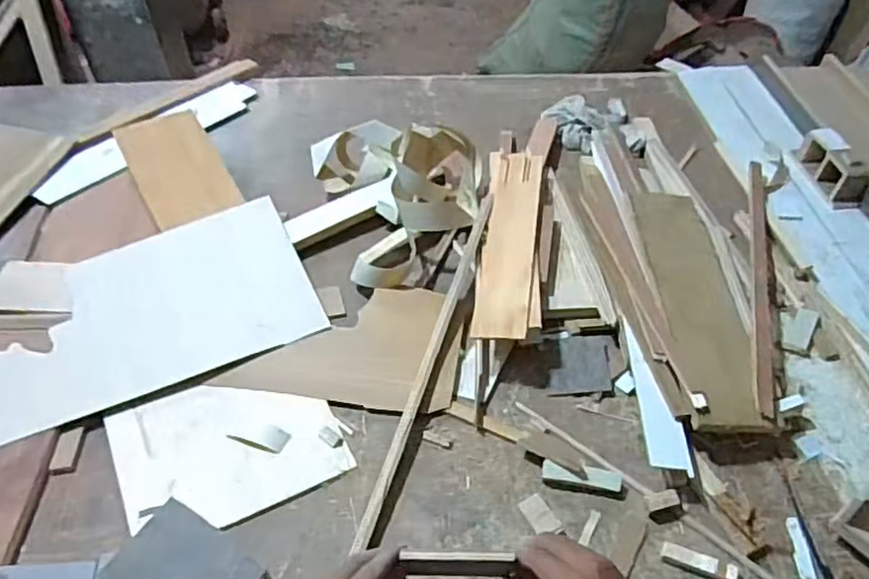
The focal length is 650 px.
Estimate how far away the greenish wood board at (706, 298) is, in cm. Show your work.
Opposite edges: (674, 195), (729, 432)
Actual size ≈ 31.1 cm
Size in pixels = sqrt((729 - 674)^2 + (432 - 195)^2) = 243 px
Distance from the camera = focal length * actual size / size in pixels = 650 * 31.1 / 243 = 83.2 cm
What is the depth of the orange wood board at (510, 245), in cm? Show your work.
Opposite edges: (518, 152), (499, 339)
Actual size ≈ 25.4 cm
Size in pixels = sqrt((518 - 499)^2 + (339 - 152)^2) = 188 px
Distance from the camera = focal length * actual size / size in pixels = 650 * 25.4 / 188 = 87.8 cm
